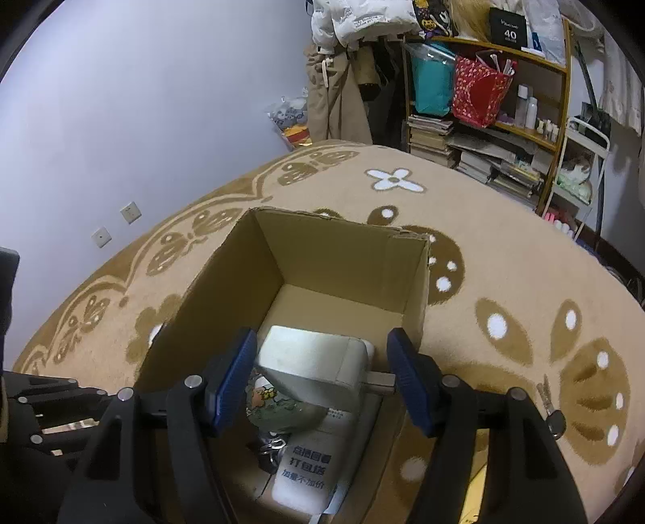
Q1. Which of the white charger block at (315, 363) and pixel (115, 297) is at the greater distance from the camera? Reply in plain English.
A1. It would be pixel (115, 297).

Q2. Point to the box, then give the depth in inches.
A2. (343, 258), 7.9 inches

